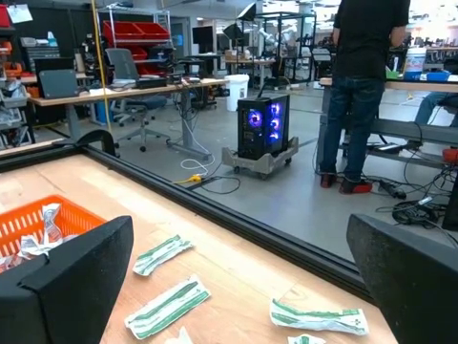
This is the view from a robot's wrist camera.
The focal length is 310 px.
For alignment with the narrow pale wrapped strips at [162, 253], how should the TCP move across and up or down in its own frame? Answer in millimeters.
Left by 69 millimeters, down by 174 millimeters.
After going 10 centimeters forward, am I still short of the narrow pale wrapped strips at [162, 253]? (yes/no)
Yes.
